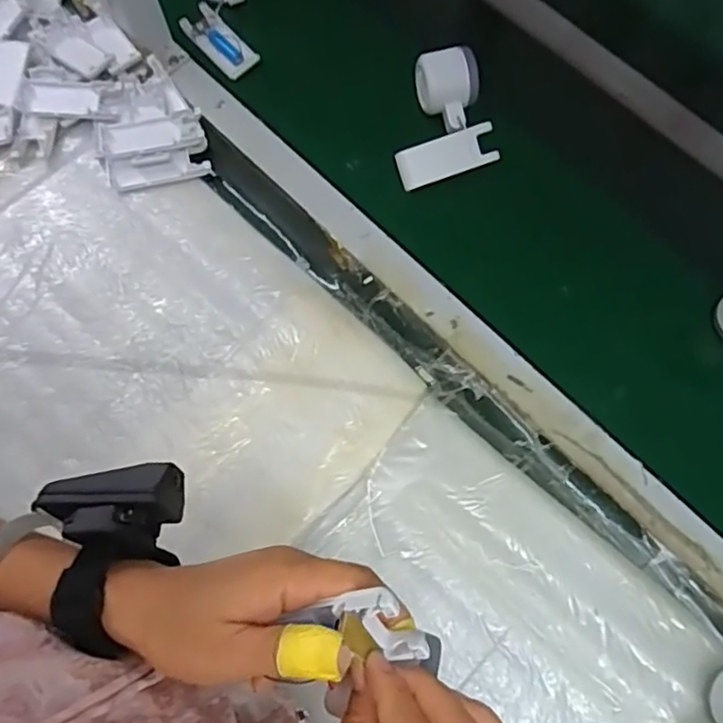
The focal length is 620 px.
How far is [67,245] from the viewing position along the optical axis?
0.636m

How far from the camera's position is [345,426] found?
0.563m

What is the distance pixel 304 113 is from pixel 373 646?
986mm

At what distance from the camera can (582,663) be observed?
491 millimetres

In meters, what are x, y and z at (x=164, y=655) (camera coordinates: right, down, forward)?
(-0.091, 0.136, 0.276)

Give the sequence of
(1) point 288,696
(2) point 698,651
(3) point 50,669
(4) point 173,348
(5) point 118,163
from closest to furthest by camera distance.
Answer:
(3) point 50,669 → (1) point 288,696 → (2) point 698,651 → (4) point 173,348 → (5) point 118,163

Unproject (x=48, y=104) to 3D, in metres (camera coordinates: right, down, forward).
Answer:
(-0.325, -0.265, 0.673)

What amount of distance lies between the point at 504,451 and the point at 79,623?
38.3cm

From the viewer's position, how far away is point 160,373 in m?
0.587

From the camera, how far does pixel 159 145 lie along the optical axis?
65.8cm

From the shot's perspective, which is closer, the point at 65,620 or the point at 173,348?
the point at 65,620

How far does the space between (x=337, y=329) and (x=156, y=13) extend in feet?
1.713

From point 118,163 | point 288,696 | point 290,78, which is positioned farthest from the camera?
point 290,78

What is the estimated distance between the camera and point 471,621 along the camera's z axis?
509mm

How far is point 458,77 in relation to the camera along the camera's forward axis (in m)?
0.662

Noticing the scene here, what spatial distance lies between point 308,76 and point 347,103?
79 mm

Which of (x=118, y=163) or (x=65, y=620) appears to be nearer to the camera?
(x=65, y=620)

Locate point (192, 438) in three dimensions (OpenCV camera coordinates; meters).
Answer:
(-0.153, 0.072, 0.558)

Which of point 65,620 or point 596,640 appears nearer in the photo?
point 65,620

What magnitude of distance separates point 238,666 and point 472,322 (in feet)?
1.381

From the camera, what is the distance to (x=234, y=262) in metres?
0.627

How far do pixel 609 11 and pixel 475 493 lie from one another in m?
0.878

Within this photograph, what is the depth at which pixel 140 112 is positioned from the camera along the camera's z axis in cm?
67.7
